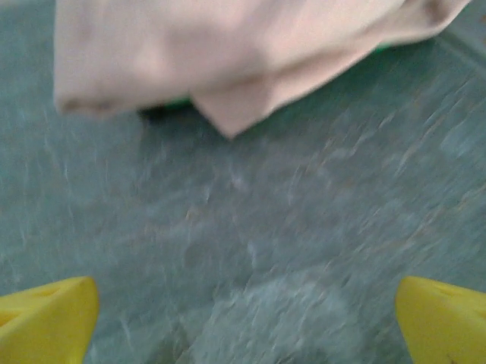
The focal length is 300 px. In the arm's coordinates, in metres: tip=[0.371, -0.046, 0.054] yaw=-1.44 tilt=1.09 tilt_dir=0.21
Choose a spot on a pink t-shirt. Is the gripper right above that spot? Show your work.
Pink t-shirt: at (229, 46)
Where the gripper would land: (260, 315)
Gap right in the image ≈ -0.004 m
Gap up in the image ≈ 0.099 m
Image right, in the arm's axes = (cos(yaw), sin(yaw)) = (cos(-1.44), sin(-1.44)) = (0.130, -0.991)
Image up, in the arm's axes = (-sin(yaw), cos(yaw)) = (0.991, 0.130)
Move = gap right * image right + gap up * image up = -0.004 * (0.130, -0.991) + 0.099 * (0.991, 0.130) = (0.098, 0.017) m
New position = tip + move = (0.371, -0.046) + (0.098, 0.017) = (0.469, -0.029) m
Length of the move = sqrt(0.098^2 + 0.017^2) = 0.099 m
Lined up (within 0.02 m)? 0.099 >= 0.02, so no
